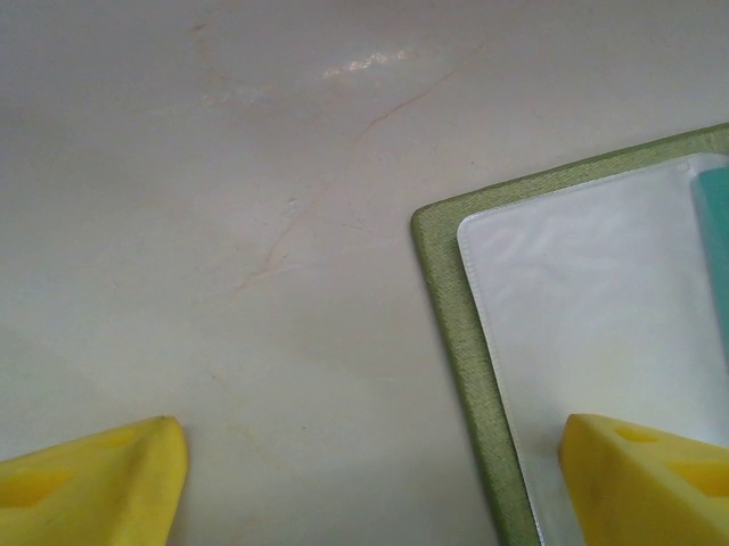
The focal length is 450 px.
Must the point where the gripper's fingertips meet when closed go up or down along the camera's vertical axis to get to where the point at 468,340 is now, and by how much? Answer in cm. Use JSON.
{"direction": "up", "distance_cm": 1.9}

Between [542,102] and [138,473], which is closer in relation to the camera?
[138,473]

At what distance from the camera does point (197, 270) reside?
100 millimetres

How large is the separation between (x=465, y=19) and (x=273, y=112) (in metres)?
0.051

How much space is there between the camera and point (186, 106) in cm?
10.2

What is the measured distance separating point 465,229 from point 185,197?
64 millimetres

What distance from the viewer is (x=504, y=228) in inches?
4.10

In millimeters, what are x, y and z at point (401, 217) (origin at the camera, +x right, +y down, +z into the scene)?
(8, -13, 103)

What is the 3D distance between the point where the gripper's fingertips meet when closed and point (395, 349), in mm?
20

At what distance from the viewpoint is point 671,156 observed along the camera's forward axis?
0.352 feet

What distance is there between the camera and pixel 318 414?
0.100 m

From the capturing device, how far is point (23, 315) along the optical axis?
0.097m

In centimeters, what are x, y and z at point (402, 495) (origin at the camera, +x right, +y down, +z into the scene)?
(0.8, 5.0, 10.0)

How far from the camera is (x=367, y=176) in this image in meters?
0.103

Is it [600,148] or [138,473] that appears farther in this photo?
[600,148]

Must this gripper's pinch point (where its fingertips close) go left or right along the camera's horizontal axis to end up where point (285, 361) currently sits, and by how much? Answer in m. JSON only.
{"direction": "left", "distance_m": 0.019}

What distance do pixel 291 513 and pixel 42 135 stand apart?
10.1 centimetres

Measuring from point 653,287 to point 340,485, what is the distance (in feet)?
0.283

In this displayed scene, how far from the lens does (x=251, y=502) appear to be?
0.098 m

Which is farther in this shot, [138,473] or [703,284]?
[703,284]

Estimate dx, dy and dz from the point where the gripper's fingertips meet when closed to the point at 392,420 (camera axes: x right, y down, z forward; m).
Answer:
(0.005, -0.002, 0.007)

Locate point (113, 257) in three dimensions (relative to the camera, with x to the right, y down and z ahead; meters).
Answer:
(-0.056, -0.003, 0.099)

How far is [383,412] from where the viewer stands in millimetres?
100

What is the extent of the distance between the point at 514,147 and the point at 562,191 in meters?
0.015

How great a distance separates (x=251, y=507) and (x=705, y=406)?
107mm
